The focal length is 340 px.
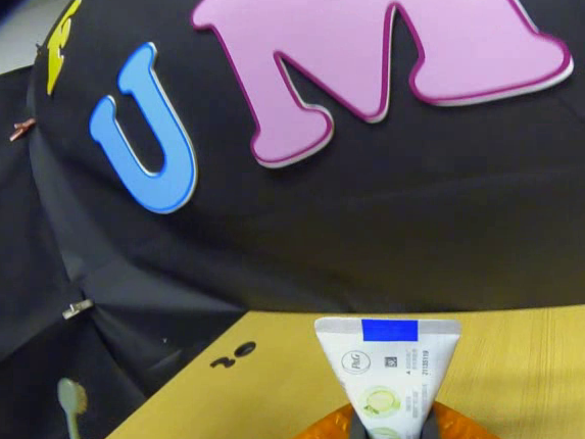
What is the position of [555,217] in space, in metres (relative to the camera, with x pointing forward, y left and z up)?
(0.265, -0.275, 0.010)

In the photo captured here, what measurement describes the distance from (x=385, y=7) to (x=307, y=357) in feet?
1.886

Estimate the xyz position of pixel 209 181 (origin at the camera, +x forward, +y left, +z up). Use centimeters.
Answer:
(52.1, 13.7, 7.1)

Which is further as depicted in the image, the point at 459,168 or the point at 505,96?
the point at 459,168

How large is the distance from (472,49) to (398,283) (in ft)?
1.217

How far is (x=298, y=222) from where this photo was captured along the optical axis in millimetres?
480

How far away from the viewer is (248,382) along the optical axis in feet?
1.729

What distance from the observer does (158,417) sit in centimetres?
54.4

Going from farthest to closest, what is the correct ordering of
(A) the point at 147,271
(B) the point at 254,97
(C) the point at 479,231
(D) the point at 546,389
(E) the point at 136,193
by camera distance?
(A) the point at 147,271
(E) the point at 136,193
(B) the point at 254,97
(C) the point at 479,231
(D) the point at 546,389

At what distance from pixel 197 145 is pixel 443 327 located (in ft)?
1.546

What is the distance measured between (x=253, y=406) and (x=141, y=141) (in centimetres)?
54.4

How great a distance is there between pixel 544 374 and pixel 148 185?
2.359ft

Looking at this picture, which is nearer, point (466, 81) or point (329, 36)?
point (466, 81)

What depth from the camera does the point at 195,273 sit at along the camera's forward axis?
76.1 cm

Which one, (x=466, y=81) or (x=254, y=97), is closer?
(x=466, y=81)

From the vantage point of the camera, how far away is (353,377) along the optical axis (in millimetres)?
101

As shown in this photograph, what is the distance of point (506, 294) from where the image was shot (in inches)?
14.09

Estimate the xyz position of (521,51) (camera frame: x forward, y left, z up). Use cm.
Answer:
(20.4, -18.4, 18.3)

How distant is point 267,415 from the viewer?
413 millimetres

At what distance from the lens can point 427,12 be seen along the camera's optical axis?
0.761 ft

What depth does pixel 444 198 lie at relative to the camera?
1.094 ft

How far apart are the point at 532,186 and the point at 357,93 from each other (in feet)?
0.701

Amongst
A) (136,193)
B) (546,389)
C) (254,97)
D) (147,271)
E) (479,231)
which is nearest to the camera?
(546,389)
